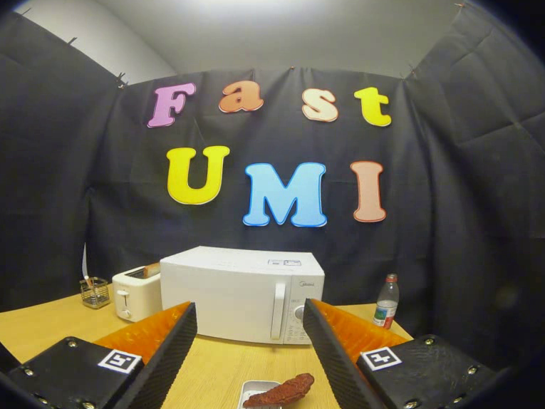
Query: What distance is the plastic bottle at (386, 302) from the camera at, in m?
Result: 0.495 m
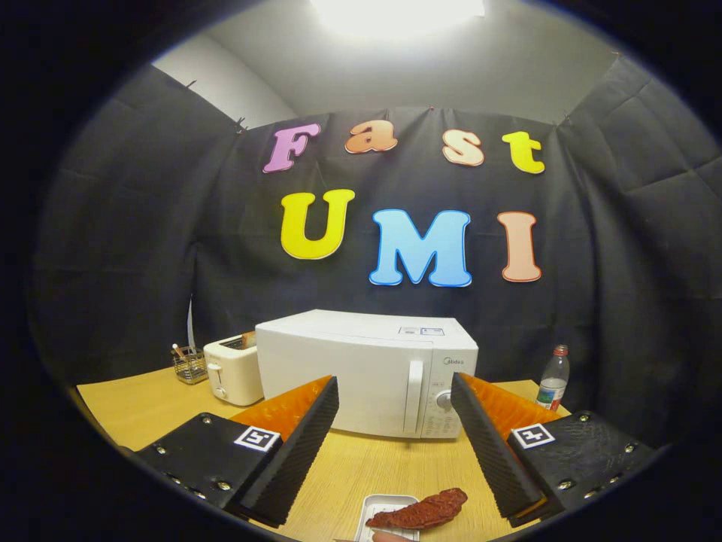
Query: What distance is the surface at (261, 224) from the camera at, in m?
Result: 0.970 m
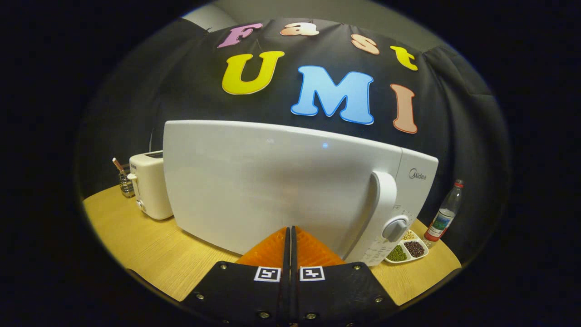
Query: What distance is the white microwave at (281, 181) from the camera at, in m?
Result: 0.139 m
